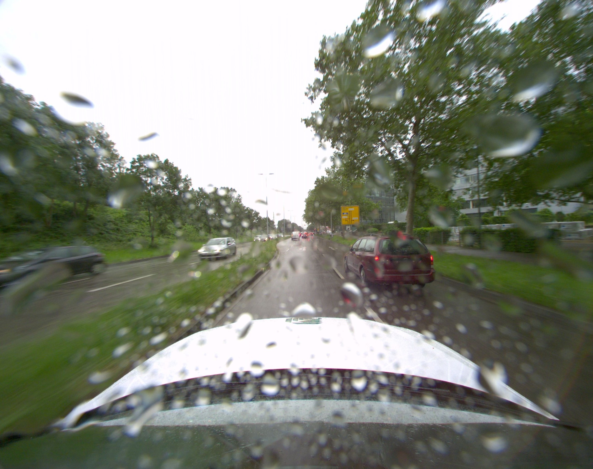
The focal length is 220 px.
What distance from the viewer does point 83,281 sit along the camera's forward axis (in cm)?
900

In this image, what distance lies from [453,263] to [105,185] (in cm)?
3173

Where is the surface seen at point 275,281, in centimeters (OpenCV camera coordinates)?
(-84, 156, 729)

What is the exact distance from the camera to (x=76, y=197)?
2260 centimetres

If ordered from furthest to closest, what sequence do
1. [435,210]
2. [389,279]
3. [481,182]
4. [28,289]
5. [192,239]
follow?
[192,239] → [435,210] → [481,182] → [28,289] → [389,279]

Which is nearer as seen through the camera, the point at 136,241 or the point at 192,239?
the point at 136,241

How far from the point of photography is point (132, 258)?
1677 centimetres

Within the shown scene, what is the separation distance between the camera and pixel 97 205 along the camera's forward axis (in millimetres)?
25981

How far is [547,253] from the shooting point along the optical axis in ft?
42.1

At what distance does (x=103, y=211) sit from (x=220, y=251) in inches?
1081

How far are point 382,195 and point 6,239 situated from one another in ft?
120

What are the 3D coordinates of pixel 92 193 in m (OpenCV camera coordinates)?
(-24.69, -4.63, 26.29)

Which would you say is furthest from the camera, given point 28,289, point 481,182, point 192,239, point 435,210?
point 192,239

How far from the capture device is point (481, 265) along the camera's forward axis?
8664mm

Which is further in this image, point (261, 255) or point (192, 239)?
point (192, 239)

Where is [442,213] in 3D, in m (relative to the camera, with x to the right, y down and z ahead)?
(24.80, -3.45, 38.89)

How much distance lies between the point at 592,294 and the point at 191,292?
7.52m

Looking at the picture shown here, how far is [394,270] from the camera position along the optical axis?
16.4 ft

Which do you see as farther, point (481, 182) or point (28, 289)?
point (481, 182)

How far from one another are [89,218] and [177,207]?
12792 millimetres

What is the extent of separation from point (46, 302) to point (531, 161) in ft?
66.9

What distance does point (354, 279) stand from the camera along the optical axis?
731 cm

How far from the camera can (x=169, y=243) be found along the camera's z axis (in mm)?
31451
